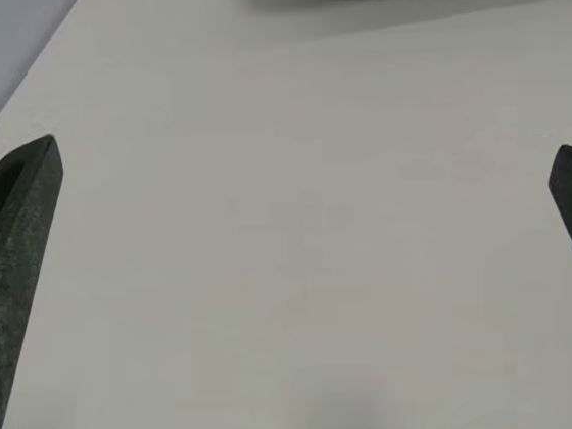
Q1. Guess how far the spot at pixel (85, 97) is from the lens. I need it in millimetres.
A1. Depth: 444 millimetres.

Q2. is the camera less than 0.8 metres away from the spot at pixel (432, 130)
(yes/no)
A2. Yes

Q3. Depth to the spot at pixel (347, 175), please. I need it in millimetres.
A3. The camera is 329 millimetres from the spot at pixel (347, 175).

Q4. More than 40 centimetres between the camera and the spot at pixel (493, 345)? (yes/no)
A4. No

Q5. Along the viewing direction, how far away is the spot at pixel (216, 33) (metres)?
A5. The spot at pixel (216, 33) sits about 0.480 metres away.

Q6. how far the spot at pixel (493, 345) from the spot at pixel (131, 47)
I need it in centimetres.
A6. Just about 35.9 centimetres.

